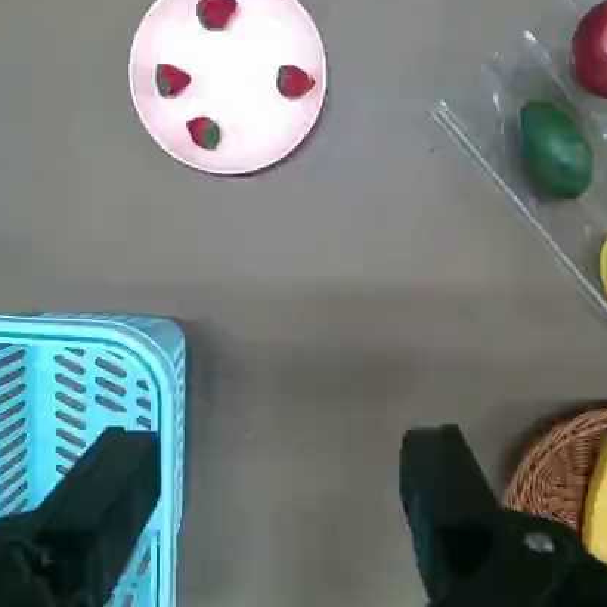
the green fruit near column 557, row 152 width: 6cm
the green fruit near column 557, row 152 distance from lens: 52cm
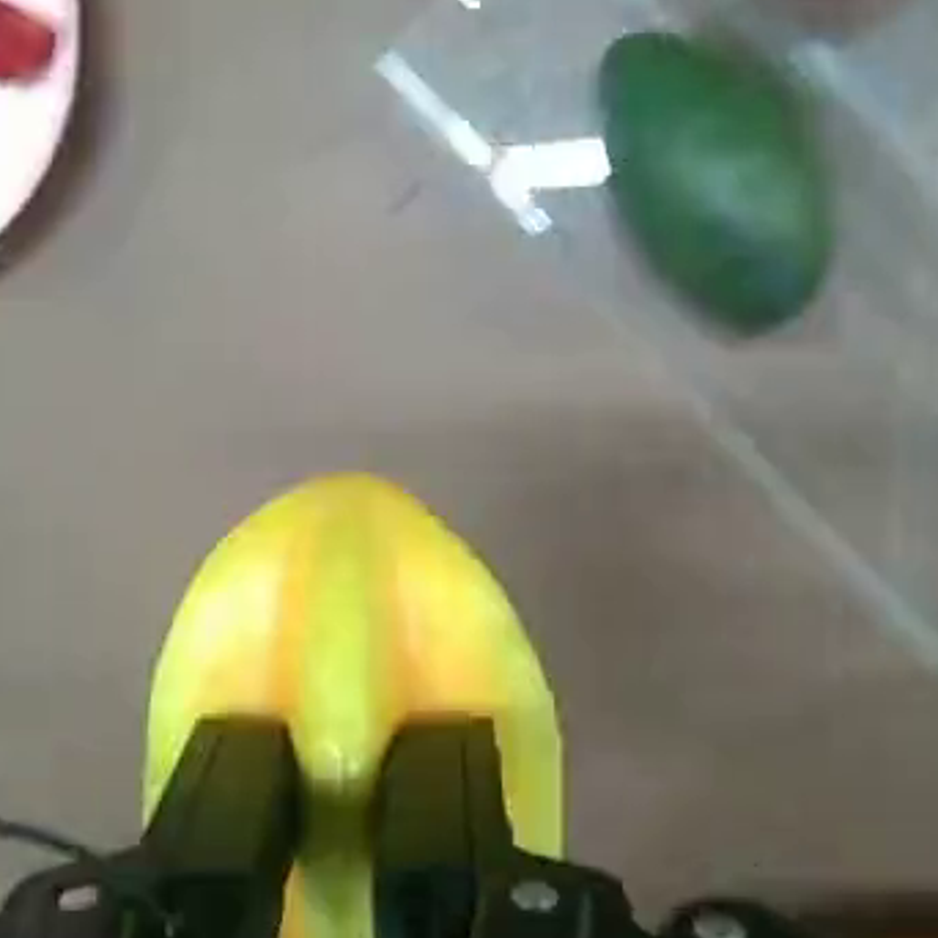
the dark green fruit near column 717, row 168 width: 6cm
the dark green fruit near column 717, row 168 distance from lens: 30cm
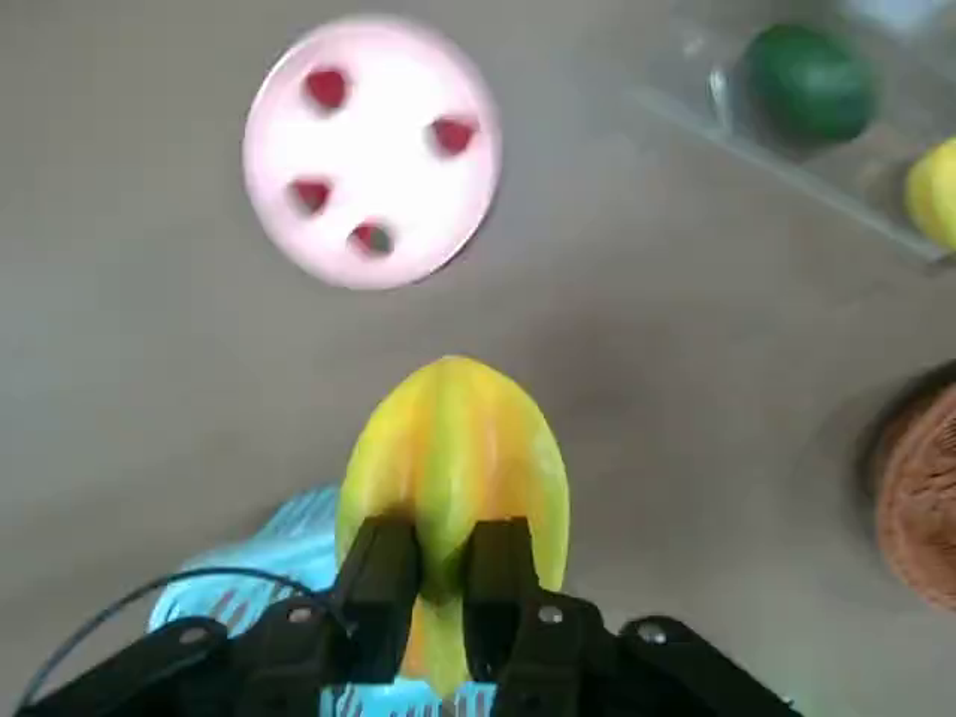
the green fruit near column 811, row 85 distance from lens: 38cm
